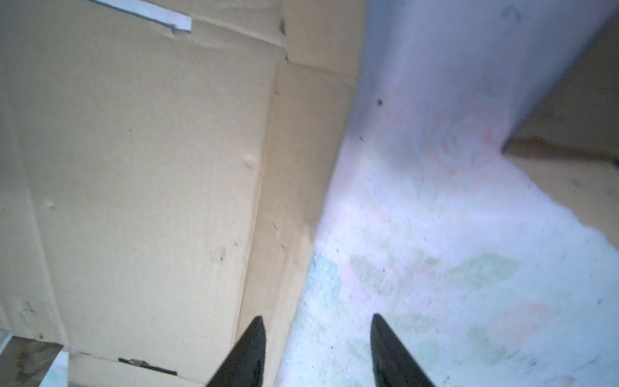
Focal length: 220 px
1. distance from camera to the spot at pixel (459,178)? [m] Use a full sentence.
As far as I can tell, the spot at pixel (459,178) is 0.135 m from the camera.
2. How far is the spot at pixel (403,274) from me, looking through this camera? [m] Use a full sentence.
The spot at pixel (403,274) has a depth from the camera of 0.163 m.
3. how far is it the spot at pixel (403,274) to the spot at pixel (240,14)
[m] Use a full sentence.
The actual distance between the spot at pixel (403,274) and the spot at pixel (240,14) is close to 0.180 m.
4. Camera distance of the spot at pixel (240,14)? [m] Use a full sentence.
The estimated depth of the spot at pixel (240,14) from the camera is 0.110 m.
